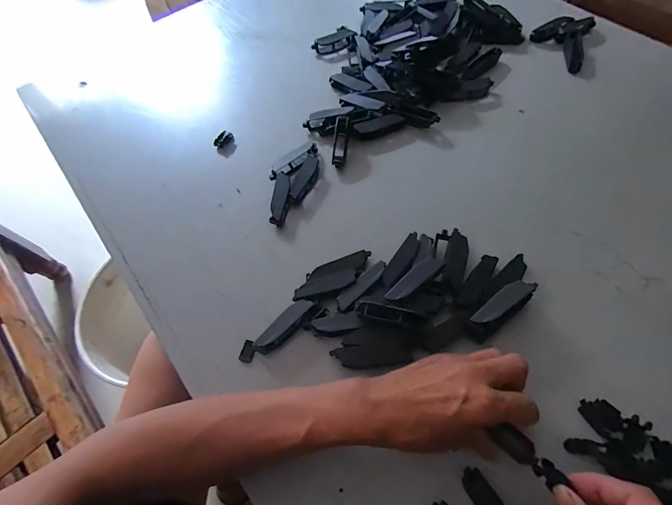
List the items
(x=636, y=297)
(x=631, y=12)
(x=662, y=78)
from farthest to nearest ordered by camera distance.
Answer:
(x=631, y=12)
(x=662, y=78)
(x=636, y=297)

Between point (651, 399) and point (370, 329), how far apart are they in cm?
24.7

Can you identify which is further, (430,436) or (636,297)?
(636,297)

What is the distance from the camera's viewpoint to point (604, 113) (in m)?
0.473

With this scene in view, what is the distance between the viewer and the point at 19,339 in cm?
66.7

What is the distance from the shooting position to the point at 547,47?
53.9 cm

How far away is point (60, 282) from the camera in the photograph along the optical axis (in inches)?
42.65

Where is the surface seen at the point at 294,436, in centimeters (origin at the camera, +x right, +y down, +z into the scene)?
(-3.0, 13.3, 25.4)

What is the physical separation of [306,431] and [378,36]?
1.847ft

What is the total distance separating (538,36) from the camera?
546 millimetres

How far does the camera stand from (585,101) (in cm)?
48.9

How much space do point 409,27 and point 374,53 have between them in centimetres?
8.3

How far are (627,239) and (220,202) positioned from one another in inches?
18.46

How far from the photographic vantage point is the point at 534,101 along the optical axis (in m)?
0.492

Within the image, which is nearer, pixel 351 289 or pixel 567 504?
pixel 567 504

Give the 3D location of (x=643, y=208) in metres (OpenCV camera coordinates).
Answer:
(0.347, -0.049, 0.396)

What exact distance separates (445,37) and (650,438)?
21.59 inches

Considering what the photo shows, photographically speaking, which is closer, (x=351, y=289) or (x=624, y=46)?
(x=351, y=289)

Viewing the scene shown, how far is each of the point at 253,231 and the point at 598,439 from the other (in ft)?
1.249

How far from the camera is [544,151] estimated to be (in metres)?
0.446

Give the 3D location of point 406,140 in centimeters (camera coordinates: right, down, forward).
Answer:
(9.3, -14.7, 46.0)

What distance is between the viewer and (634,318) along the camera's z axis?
1.110 ft

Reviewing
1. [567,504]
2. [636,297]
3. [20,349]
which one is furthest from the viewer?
[20,349]
